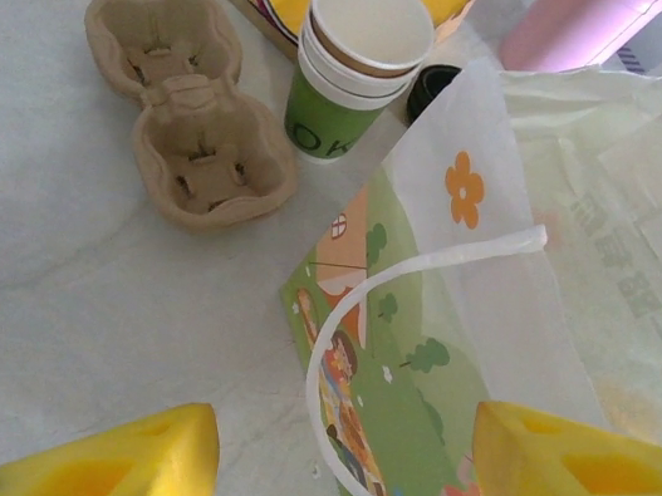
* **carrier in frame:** yes
